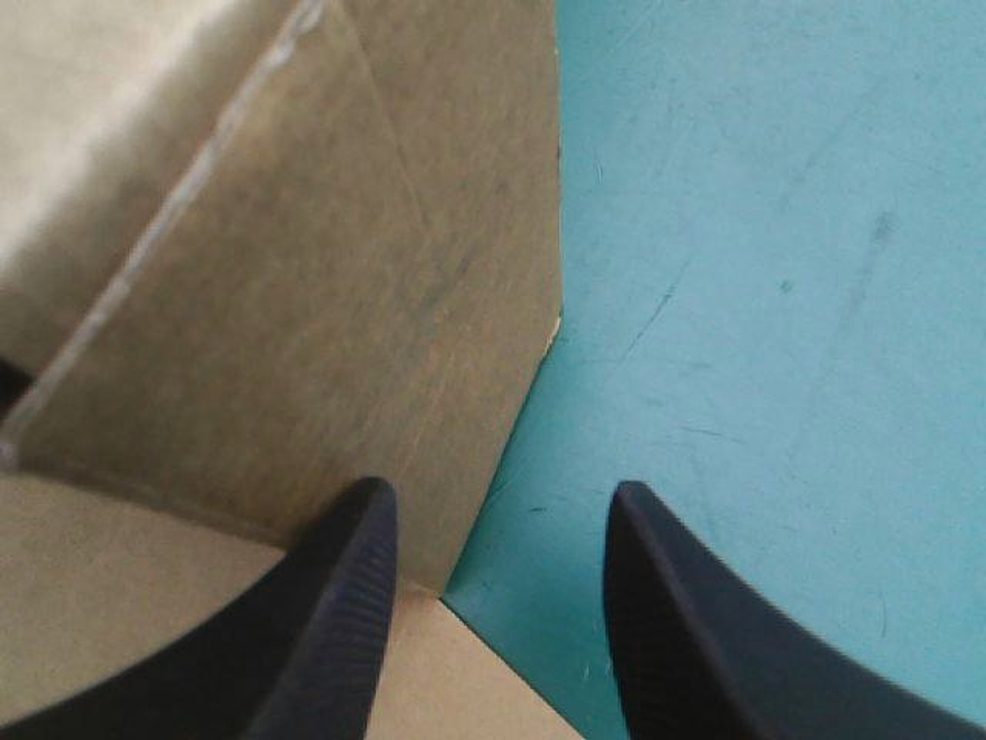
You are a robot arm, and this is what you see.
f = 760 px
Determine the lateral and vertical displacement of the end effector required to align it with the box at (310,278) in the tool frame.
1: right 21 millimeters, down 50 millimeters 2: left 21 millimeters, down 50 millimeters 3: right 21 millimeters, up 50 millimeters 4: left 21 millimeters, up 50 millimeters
4
